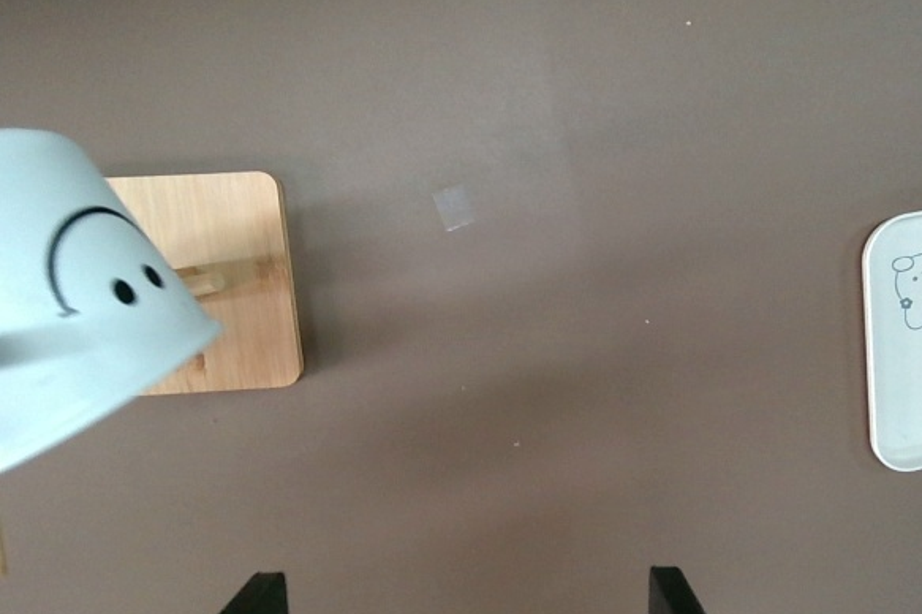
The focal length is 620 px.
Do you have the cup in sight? Yep
